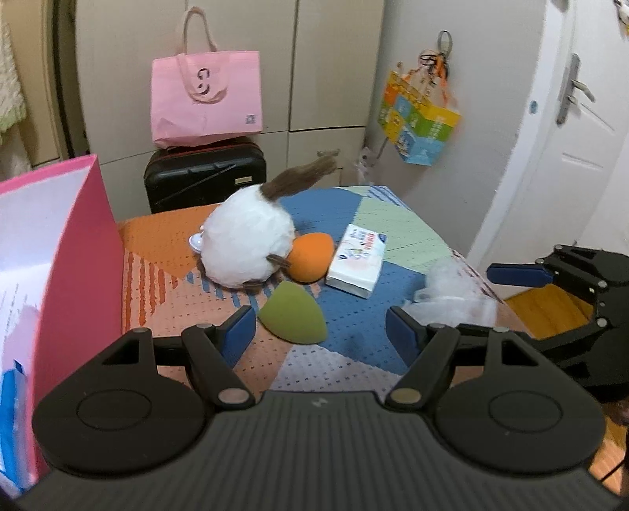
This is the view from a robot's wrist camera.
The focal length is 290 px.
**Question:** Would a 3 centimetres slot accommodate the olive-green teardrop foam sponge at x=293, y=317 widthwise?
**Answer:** Nope.

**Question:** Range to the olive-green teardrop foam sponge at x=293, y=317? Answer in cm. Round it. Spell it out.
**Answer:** Twenty centimetres.

